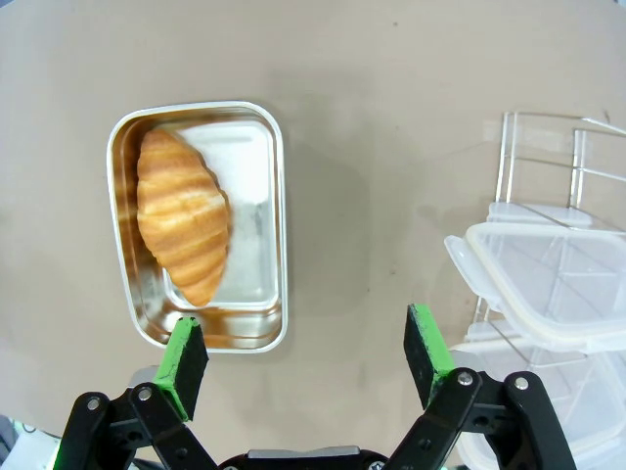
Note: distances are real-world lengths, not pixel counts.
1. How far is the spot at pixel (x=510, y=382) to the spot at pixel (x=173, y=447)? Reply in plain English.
It's about 9.1 cm.
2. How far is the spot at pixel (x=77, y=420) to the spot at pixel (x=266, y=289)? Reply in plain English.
It's about 23.7 cm.
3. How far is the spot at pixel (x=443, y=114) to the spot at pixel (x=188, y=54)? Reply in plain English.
It's about 22.0 cm.
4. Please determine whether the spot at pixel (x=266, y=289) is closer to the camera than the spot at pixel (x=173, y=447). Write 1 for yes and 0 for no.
0
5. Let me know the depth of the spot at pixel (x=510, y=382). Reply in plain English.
I'd say 8.6 cm.
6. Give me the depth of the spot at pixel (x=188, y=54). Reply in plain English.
Around 25.8 cm.
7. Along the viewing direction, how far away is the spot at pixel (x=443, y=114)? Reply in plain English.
Maybe 26.9 cm.
